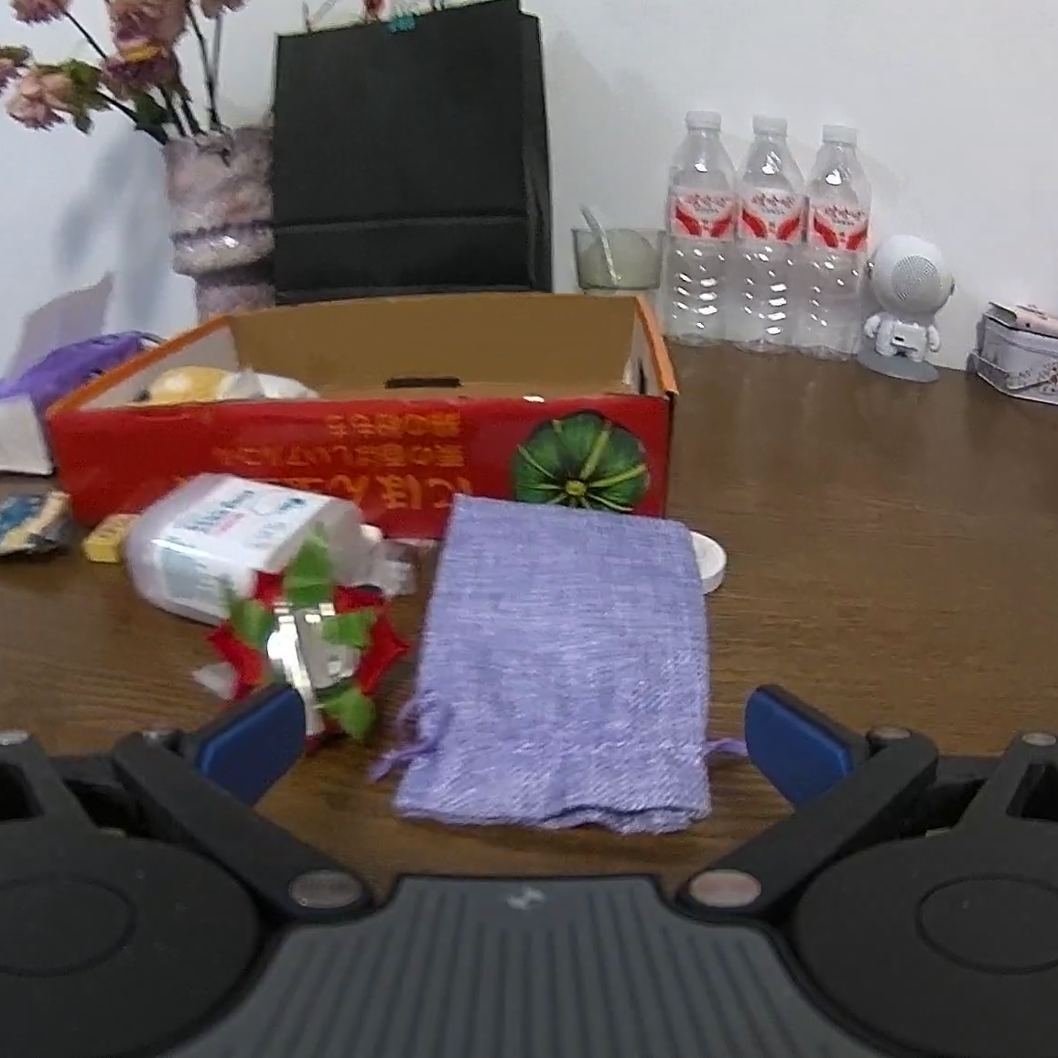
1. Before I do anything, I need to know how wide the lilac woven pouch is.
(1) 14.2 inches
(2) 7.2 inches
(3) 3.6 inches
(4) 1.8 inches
(3)
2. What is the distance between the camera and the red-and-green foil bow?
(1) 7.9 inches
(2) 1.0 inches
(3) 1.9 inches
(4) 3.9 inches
(1)
